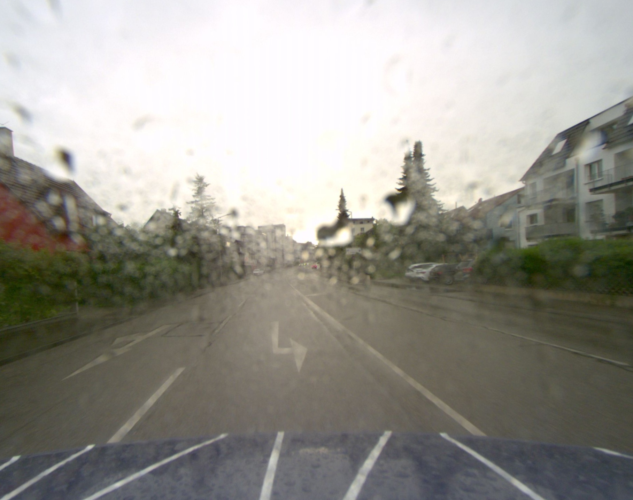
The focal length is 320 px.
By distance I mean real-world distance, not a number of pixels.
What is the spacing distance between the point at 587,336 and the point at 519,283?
134 inches

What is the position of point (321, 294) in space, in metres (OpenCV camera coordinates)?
(0.16, 2.92, 20.65)

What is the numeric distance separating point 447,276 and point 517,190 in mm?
26873

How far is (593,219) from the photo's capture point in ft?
78.9

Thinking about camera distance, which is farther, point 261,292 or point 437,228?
point 437,228

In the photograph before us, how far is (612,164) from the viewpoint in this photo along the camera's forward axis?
80.4ft

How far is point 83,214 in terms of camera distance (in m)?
19.0

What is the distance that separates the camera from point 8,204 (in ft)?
48.8

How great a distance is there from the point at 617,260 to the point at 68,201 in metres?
25.6

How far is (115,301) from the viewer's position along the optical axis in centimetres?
1404

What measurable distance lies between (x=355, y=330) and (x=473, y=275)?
36.9 feet

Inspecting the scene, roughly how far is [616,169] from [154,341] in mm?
30328

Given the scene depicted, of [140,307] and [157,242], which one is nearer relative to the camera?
[140,307]

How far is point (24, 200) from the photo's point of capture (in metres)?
15.3

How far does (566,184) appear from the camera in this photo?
98.2 ft

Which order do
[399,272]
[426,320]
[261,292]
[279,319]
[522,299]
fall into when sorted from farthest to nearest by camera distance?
[399,272]
[261,292]
[522,299]
[279,319]
[426,320]

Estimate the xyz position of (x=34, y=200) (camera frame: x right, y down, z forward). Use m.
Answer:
(-15.83, -2.79, 16.26)

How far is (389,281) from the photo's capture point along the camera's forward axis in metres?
31.3

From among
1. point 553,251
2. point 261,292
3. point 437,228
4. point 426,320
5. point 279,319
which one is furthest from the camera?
point 437,228

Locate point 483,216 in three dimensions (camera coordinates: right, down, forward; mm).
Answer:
(19522, -3841, 40978)

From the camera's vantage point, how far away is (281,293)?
21.6m

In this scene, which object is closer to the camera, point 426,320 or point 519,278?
point 426,320

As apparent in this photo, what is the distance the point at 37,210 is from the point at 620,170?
36.4 meters
